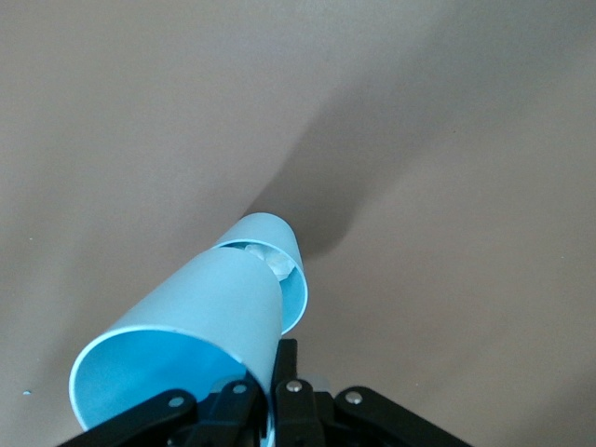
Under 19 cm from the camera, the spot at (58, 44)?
no

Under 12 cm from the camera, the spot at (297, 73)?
no

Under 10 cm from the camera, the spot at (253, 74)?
no

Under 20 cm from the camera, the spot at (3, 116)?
no

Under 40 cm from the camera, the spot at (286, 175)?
yes

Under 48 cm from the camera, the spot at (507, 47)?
yes

